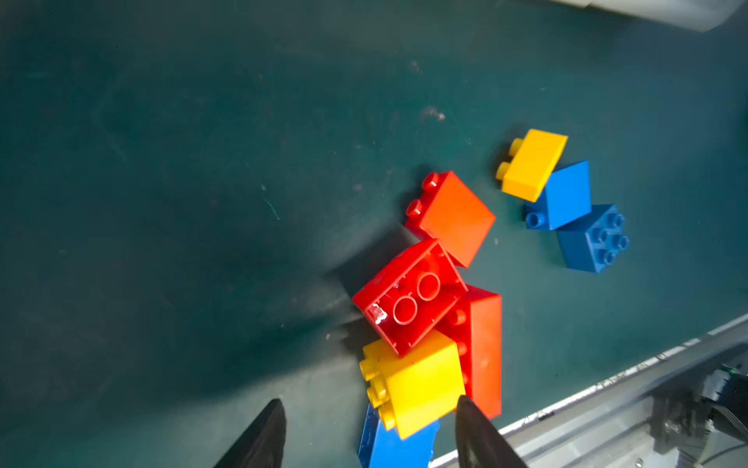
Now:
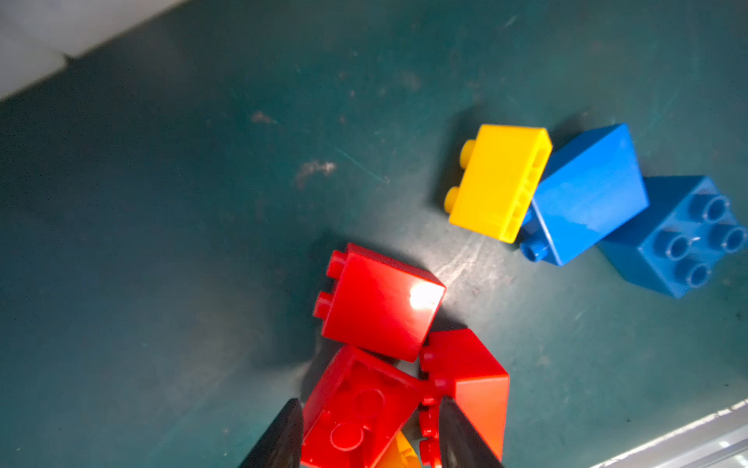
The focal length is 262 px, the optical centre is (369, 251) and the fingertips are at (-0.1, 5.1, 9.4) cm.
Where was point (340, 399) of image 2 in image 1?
[411, 275]
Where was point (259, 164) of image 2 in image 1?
[403, 92]
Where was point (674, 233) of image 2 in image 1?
[601, 228]
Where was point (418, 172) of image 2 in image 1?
[484, 146]
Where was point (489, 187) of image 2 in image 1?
[530, 165]
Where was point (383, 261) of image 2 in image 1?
[467, 188]
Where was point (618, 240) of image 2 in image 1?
[573, 229]
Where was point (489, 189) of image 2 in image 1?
[530, 166]
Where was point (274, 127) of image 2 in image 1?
[419, 74]
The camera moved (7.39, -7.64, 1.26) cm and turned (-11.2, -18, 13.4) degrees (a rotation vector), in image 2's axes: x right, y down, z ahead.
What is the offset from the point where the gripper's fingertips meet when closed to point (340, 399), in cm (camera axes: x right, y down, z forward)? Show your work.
In image 1: (411, 275)
Lens distortion: small
With the camera's turn undone = (411, 275) rotated by (11.2, 18, -13.4) degrees = (502, 201)
Disparity in y = 201 - 399 = -198 px
Pixels from centre = 201 - 251 = -50 px
Depth = (focal length * move down - pixels from centre * move ahead) / disparity = (262 * (-7.64) - (-50) * 1.26) / (-198) = (-2001.68 - (-63)) / (-198) = -1938.68 / (-198) = 9.8 cm
Right of the camera: about -1.1 cm
Down from the camera: about 5.1 cm
Offset = (right, down, depth) - fingertips = (-1.1, 5.1, 9.8) - (-0.1, 5.1, 9.4) = (-1.0, 0.0, 0.4) cm
Would closing now pinch that exact spot? yes
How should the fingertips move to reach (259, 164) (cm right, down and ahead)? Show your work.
In image 1: (403, 92)
Lens distortion: small
With the camera's turn undone = (403, 92) rotated by (11.2, 18, -13.4) degrees = (450, -22)
Disparity in x = 450 - 259 = 191 px
Pixels from centre = 450 - 369 = 81 px
Depth = (focal length * move right - pixels from centre * move ahead) / disparity = (262 * 7.39 - 81 * 1.26) / 191 = (1936.18 - 102.06) / 191 = 1834.12 / 191 = 9.6 cm
Right of the camera: about -4.0 cm
Down from the camera: about -3.0 cm
Offset = (right, down, depth) - fingertips = (-4.0, -3.0, 9.6) - (-0.1, 5.1, 9.4) = (-3.9, -8.1, 0.2) cm
Would closing now pinch that exact spot? no
